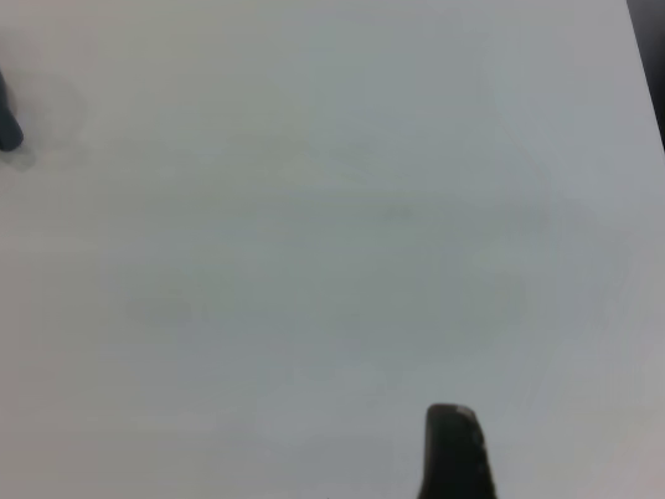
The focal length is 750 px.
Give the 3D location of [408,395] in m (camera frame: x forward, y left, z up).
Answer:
(0.474, -0.048, -0.092)

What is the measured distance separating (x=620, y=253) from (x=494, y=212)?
90 millimetres

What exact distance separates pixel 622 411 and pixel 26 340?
14.87 inches

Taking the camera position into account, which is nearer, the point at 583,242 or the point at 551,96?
the point at 583,242

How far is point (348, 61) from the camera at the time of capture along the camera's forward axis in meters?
0.607

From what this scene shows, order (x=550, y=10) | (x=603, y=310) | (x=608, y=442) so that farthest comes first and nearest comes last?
(x=550, y=10) > (x=603, y=310) > (x=608, y=442)

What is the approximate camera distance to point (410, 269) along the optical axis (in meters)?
0.517

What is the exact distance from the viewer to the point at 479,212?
0.541 meters

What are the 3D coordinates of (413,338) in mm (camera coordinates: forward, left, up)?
(493, -53, -58)

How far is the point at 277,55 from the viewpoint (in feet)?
1.995

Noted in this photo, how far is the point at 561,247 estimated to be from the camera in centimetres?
52.9

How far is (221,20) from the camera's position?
2.049ft

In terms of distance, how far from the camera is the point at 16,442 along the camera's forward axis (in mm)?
454

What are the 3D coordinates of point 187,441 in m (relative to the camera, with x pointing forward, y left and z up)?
(0.456, 0.087, -0.116)

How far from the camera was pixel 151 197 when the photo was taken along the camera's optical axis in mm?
539

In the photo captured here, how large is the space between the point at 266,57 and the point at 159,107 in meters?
0.095

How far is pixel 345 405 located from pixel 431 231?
0.461 feet

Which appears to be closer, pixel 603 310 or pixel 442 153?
pixel 603 310

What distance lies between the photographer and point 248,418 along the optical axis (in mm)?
464

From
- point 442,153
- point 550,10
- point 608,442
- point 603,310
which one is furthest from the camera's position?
point 550,10

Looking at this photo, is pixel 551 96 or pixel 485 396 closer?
pixel 485 396

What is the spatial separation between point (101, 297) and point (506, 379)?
0.883ft

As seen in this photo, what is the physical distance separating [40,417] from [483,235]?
0.313 meters
